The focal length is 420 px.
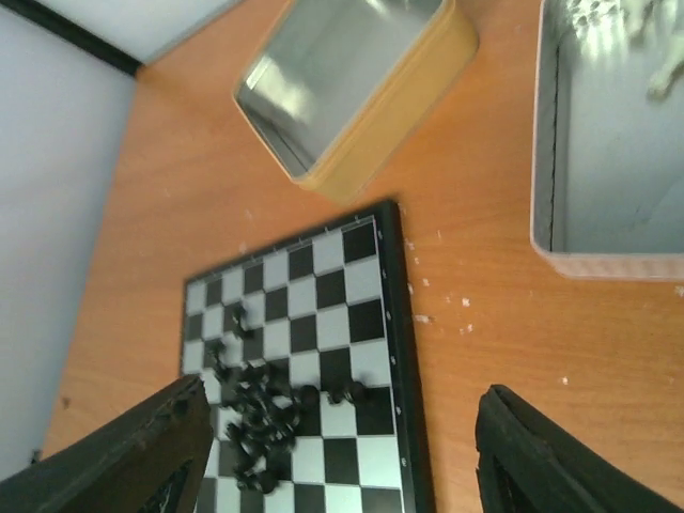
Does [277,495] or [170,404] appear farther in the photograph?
[277,495]

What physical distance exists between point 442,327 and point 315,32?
13.32 inches

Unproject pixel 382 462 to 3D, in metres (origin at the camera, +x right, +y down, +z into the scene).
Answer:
(0.027, 0.139, 0.278)

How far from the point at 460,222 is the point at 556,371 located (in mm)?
116

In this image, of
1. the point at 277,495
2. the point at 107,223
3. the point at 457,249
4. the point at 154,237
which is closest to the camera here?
the point at 457,249

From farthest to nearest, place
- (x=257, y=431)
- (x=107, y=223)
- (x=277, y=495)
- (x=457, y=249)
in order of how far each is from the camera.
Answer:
1. (x=107, y=223)
2. (x=257, y=431)
3. (x=277, y=495)
4. (x=457, y=249)

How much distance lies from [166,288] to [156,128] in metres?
0.294

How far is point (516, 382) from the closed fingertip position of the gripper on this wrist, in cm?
19.4

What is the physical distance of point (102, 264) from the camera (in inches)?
26.93

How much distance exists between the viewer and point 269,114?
46.1 centimetres

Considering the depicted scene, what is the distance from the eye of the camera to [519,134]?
288mm

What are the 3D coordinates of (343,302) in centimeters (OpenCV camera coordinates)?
(0.2, 3.8, 32.9)

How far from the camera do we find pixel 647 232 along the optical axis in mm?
227

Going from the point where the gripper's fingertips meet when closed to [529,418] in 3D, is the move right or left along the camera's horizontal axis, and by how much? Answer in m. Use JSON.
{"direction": "right", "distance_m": 0.031}

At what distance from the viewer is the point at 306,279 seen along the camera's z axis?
1.181ft

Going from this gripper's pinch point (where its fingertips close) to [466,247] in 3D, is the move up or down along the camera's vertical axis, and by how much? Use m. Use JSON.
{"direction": "up", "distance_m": 0.038}

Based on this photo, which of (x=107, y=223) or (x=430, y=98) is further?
(x=107, y=223)

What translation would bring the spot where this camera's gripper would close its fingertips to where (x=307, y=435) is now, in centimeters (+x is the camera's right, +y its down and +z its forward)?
(-2.8, 10.6, 22.4)

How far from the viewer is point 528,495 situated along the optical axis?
6.7 cm

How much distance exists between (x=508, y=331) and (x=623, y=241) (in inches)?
3.28

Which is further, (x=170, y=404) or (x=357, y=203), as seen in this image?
(x=357, y=203)

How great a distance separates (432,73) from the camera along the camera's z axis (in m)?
0.314

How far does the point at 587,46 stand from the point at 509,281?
0.529ft

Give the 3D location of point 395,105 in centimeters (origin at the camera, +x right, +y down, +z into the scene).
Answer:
(4.2, -11.4, 31.9)

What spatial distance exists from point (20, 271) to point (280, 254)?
56.3 centimetres

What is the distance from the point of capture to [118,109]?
0.822 m

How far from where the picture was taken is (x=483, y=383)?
0.264 metres
